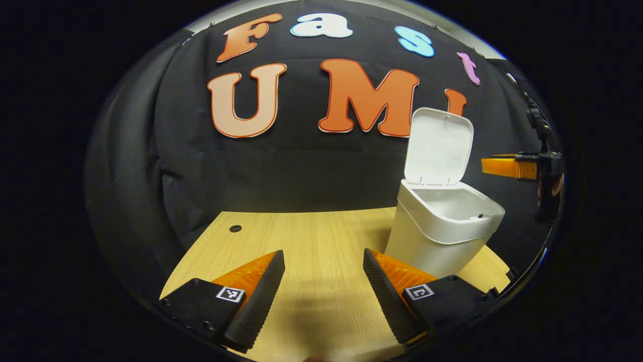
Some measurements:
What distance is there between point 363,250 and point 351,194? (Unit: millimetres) Close to 276 mm.
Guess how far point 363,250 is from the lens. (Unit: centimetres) Close to 48.9 cm.
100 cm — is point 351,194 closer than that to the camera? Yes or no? yes
